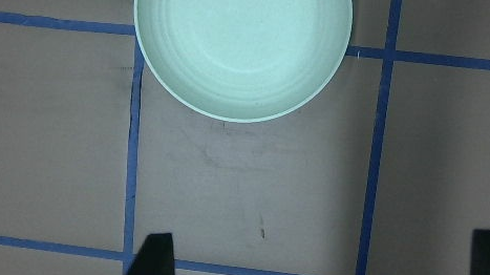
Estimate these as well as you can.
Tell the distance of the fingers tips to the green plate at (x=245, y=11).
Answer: 0.323 meters
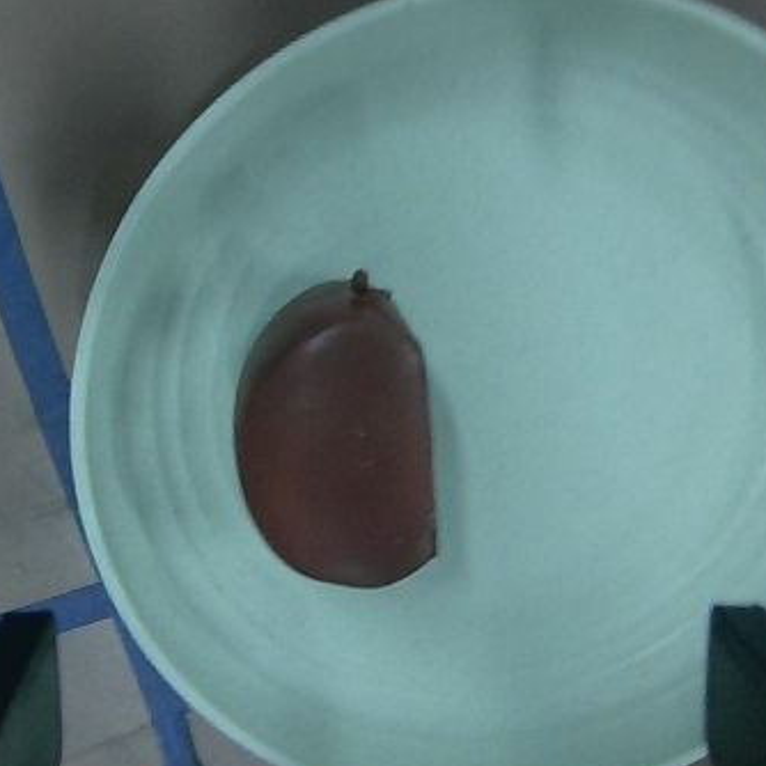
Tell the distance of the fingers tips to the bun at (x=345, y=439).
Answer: 0.057 meters
